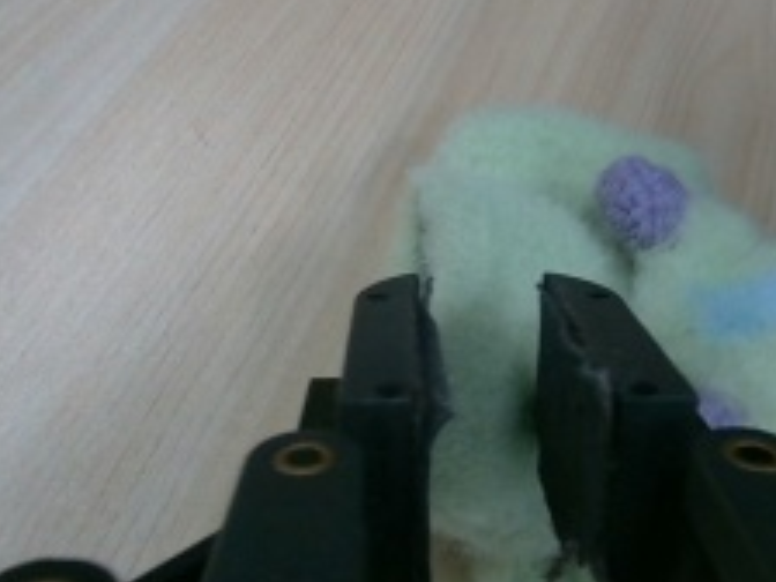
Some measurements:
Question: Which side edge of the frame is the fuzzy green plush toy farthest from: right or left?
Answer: left

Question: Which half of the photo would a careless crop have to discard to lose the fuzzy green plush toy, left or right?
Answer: right

